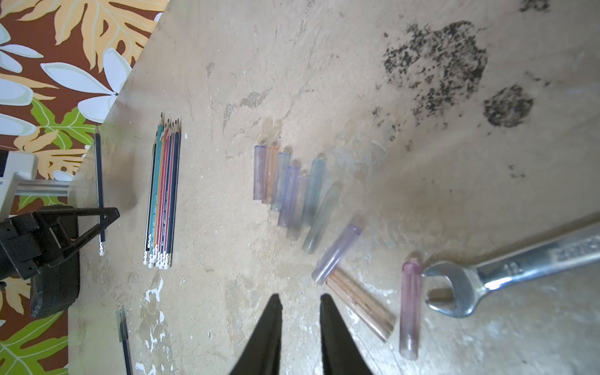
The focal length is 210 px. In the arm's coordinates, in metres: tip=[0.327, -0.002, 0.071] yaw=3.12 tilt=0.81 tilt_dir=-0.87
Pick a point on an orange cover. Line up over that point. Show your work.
Orange cover: at (360, 303)
Where the gripper would land: (350, 274)
Offset right in the image ≈ 0.006 m
Offset up in the image ≈ -0.017 m
Image right, in the arm's axes = (cos(yaw), sin(yaw)) = (cos(3.12), sin(3.12)) = (-1.000, 0.022)
Image up, in the arm's axes = (-sin(yaw), cos(yaw)) = (-0.022, -1.000)
Move = offset right * image right + offset up * image up = 0.006 * (-1.000, 0.022) + (-0.017) * (-0.022, -1.000) = (-0.006, 0.017) m
Target = tip + move = (0.327, -0.002) + (-0.006, 0.017) = (0.321, 0.015) m
Distance to move = sqrt((-0.006)^2 + 0.017^2) = 0.018 m
Lined up before the move (within 0.02 m)? 0.018 < 0.02, so yes
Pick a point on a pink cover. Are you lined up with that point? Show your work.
Pink cover: at (410, 308)
Where the gripper would land: (350, 274)
Offset right in the image ≈ 0.036 m
Offset up in the image ≈ -0.013 m
Image right, in the arm's axes = (cos(yaw), sin(yaw)) = (cos(3.12), sin(3.12)) = (-1.000, 0.022)
Image up, in the arm's axes = (-sin(yaw), cos(yaw)) = (-0.022, -1.000)
Move = offset right * image right + offset up * image up = 0.036 * (-1.000, 0.022) + (-0.013) * (-0.022, -1.000) = (-0.036, 0.014) m
Target = tip + move = (0.327, -0.002) + (-0.036, 0.014) = (0.291, 0.012) m
Distance to move = sqrt((-0.036)^2 + 0.014^2) = 0.039 m
Lined up (within 0.02 m)? 0.039 >= 0.02, so no
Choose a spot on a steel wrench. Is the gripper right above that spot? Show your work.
Steel wrench: at (503, 279)
Where the gripper would land: (350, 274)
Offset right in the image ≈ 0.078 m
Offset up in the image ≈ 0.010 m (measured in the arm's xy plane; from this camera angle, the point appears below the landing spot)
Image right, in the arm's axes = (cos(yaw), sin(yaw)) = (cos(3.12), sin(3.12)) = (-1.000, 0.022)
Image up, in the arm's axes = (-sin(yaw), cos(yaw)) = (-0.022, -1.000)
Move = offset right * image right + offset up * image up = 0.078 * (-1.000, 0.022) + 0.010 * (-0.022, -1.000) = (-0.078, -0.008) m
Target = tip + move = (0.327, -0.002) + (-0.078, -0.008) = (0.249, -0.010) m
Distance to move = sqrt((-0.078)^2 + (-0.008)^2) = 0.078 m
Lined up (within 0.02 m)? 0.078 >= 0.02, so no
